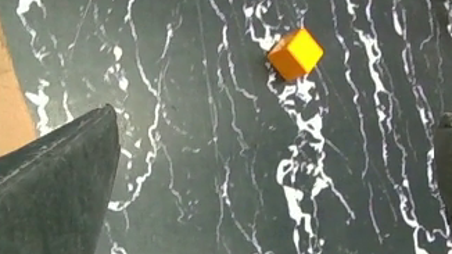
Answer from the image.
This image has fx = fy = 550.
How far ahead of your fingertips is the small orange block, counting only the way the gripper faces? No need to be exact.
about 0.20 meters
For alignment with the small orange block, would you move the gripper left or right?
right
